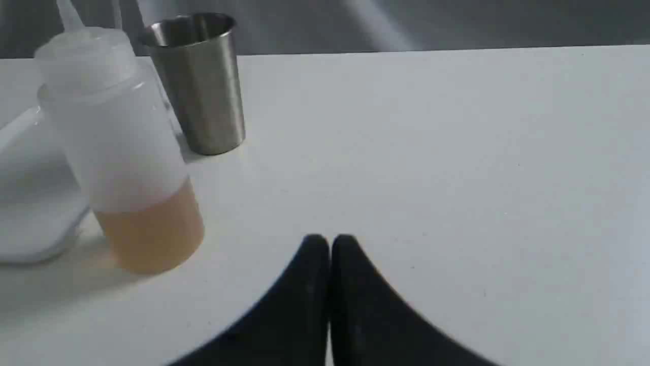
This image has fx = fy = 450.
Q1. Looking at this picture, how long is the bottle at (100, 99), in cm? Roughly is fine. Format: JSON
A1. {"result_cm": 18}

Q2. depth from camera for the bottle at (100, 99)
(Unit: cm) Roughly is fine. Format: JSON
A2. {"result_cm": 27}

